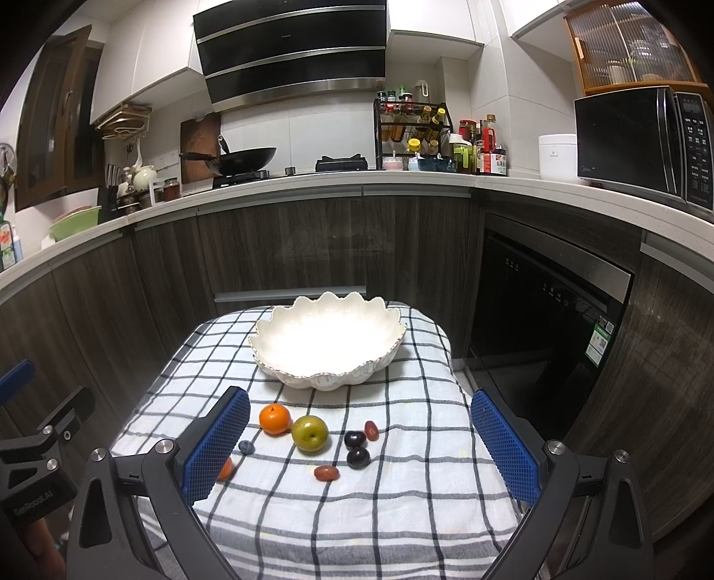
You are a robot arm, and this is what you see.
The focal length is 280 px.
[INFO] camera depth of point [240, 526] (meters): 0.210
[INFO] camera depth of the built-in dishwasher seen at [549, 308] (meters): 0.506
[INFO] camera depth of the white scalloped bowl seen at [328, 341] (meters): 0.562
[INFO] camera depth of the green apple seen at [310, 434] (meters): 0.312
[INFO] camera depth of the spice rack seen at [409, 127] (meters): 1.043
